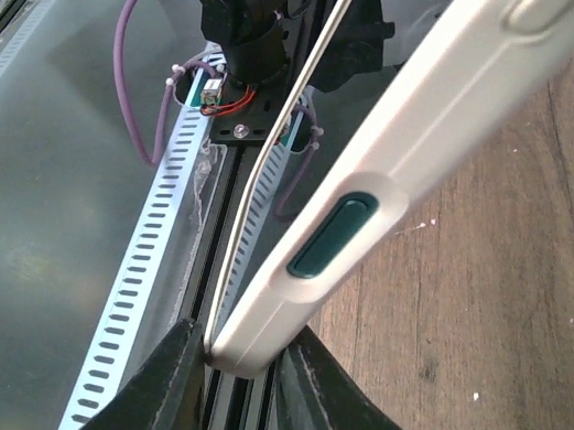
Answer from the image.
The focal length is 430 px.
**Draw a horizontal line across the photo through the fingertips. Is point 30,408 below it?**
Yes.

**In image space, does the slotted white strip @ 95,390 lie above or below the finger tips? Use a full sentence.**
The slotted white strip @ 95,390 appears below the finger tips in the frame.

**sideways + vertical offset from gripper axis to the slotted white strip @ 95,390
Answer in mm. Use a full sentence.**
To center the slotted white strip @ 95,390 on the tool axis, the gripper moves 110 mm to the left and 207 mm down.

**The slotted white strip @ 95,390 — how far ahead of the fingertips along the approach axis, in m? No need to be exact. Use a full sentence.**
The forward offset of the slotted white strip @ 95,390 from the gripper's fingertips along the gripper's axis is 0.16 m.

